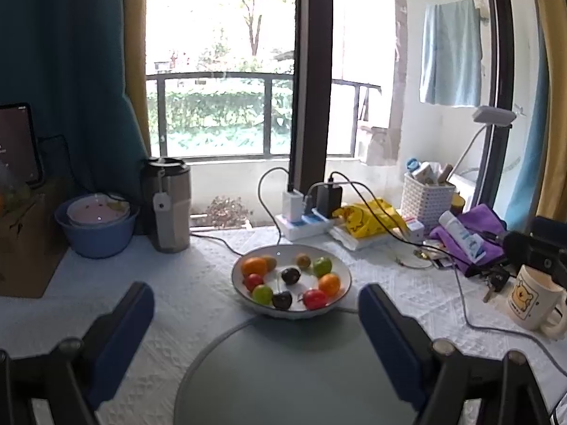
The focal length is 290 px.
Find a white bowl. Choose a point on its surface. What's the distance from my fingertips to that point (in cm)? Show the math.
Where the fingertips would meet: pixel (252, 285), depth: about 13.1 cm
White bowl: pixel (285, 253), depth: about 48.9 cm
Ahead = object depth - fingertip depth = 48.9 - 13.1 = 35.8 cm
Right of the fingertips: about 5.5 cm
Down from the fingertips: about 4.0 cm
Total distance = sqrt(ahead^2 + right^2 + down^2) = sqrt(35.8^2 + 5.5^2 + 4.0^2) = 36.4 cm
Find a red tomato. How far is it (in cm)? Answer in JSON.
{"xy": [254, 279], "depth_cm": 40.3}
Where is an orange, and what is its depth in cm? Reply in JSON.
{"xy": [330, 283], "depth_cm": 38.9}
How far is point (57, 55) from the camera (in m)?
0.396
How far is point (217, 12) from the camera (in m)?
1.596
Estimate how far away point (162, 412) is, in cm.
22.8
